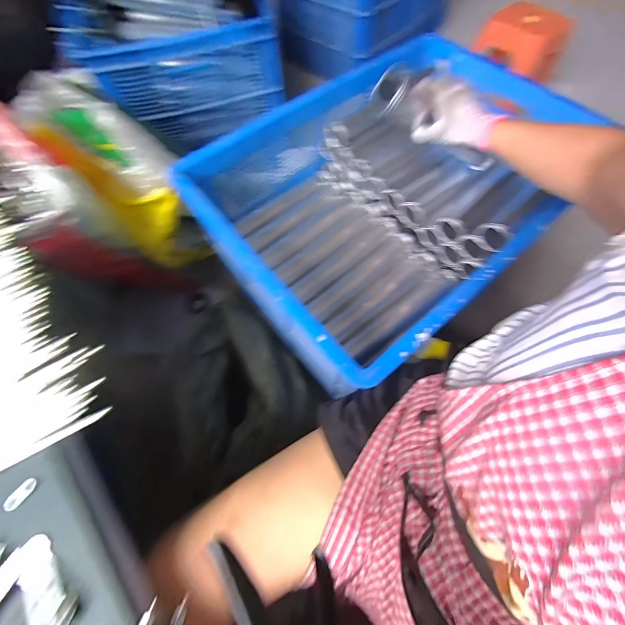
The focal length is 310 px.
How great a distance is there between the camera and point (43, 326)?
37.4cm

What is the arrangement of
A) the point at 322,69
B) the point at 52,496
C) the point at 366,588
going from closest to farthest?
1. the point at 52,496
2. the point at 366,588
3. the point at 322,69

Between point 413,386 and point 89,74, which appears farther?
point 89,74

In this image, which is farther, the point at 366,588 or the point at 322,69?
the point at 322,69

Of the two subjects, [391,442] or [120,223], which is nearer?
[391,442]

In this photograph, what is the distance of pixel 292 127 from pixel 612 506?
835mm

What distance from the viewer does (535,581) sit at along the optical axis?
20.4cm

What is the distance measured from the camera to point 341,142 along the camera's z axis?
2.590 feet

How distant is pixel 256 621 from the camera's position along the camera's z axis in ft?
0.72

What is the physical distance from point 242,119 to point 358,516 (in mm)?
1303

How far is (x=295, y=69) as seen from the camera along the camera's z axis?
181.5 centimetres

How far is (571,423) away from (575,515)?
0.05m

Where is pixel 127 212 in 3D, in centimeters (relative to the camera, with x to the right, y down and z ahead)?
(-43.8, -23.8, 72.8)

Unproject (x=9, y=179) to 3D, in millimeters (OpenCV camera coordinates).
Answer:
(-615, -272, 627)

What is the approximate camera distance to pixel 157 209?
75.1 cm

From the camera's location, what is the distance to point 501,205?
59.6 centimetres

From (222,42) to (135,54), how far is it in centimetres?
25.8

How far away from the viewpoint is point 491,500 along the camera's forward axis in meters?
0.24

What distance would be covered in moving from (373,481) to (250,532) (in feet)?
0.48

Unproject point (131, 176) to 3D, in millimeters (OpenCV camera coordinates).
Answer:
(-411, -311, 694)

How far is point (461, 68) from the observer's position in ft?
2.52

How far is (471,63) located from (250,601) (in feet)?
3.61

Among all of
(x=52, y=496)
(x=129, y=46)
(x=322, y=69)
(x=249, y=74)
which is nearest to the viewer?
(x=52, y=496)
